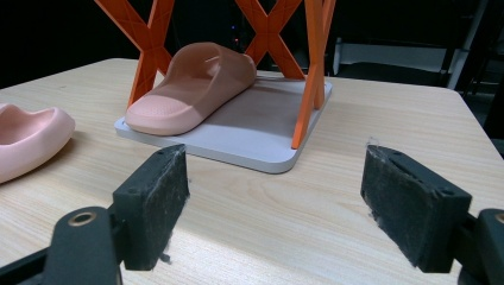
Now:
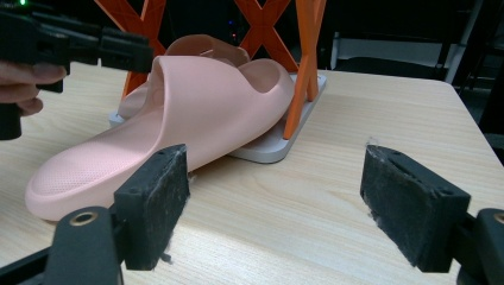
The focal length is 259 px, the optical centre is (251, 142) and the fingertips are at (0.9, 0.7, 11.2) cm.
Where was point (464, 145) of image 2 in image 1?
[472, 155]
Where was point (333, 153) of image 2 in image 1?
[342, 163]
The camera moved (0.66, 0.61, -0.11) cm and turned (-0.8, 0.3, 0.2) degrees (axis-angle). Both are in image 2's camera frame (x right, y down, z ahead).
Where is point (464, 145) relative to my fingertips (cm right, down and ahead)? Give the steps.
In image 1: (472, 155)
Lens distortion: small
Corrected for the turn = (472, 155) rotated by (0.8, -0.3, -0.2) degrees = (470, 151)
Shift in x = 470 - 464 = 6 px, too small to triangulate
Estimated depth ≈ 27.2 cm
Right of the camera ≈ 22.6 cm
Down from the camera ≈ 0.3 cm
From the fingertips = (right, down, depth) - fingertips = (22.6, 0.3, 27.2) - (0.9, 0.7, 11.2) = (21.7, -0.4, 16.0) cm
Between the fingers? no
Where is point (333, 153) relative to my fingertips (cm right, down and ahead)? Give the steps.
In image 1: (342, 163)
Lens distortion: small
Corrected for the turn = (342, 163) rotated by (0.8, -0.3, -0.2) degrees = (340, 159)
Shift in x = 340 - 333 = 7 px, too small to triangulate
Estimated depth ≈ 26.7 cm
Right of the camera = (x - centre x) * depth / focal length = (333 - 251) * 26.7 / 259 = 8.5 cm
Down from the camera = (y - centre y) * depth / focal length = (153 - 142) * 26.7 / 259 = 1.1 cm
From the fingertips = (right, down, depth) - fingertips = (8.5, 1.1, 26.7) - (0.9, 0.7, 11.2) = (7.6, 0.4, 15.5) cm
Between the fingers? no
